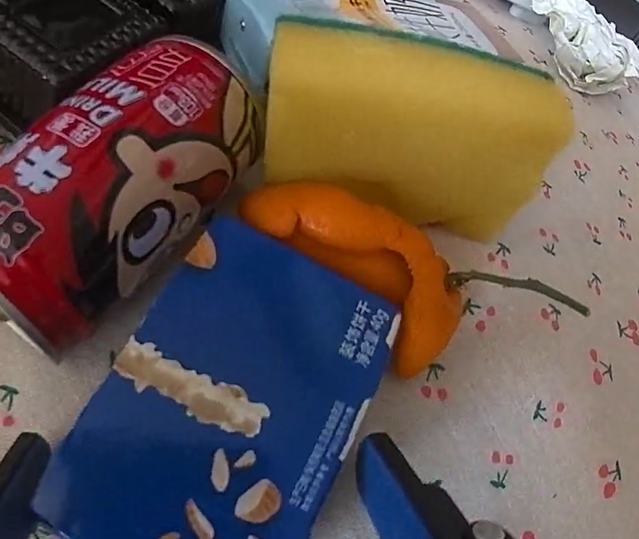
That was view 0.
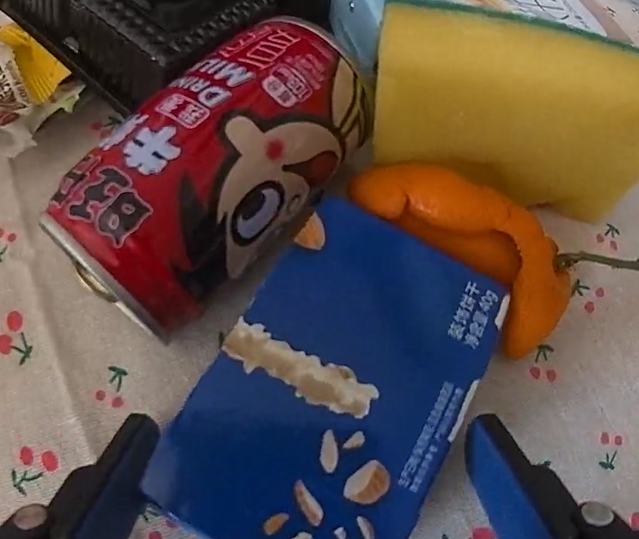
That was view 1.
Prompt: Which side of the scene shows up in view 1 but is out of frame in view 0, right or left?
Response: left

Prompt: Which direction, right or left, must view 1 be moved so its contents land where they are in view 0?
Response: left

